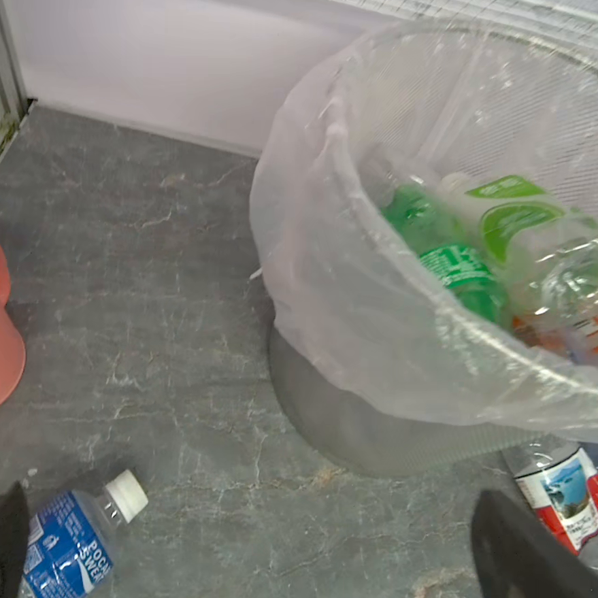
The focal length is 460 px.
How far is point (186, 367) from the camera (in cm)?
45.6
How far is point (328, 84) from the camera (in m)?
0.266
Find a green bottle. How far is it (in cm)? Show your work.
Position in the image: (427, 226)
Edges: (396, 187), (509, 325)
Span in pixels = sqrt((509 - 396)^2 + (325 - 187)^2) = 178 px
Physical span: about 11.8 cm
Depth = focal length * physical span / span in pixels = 460 * 11.8 / 178 = 30.5 cm
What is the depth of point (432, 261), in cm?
28.4
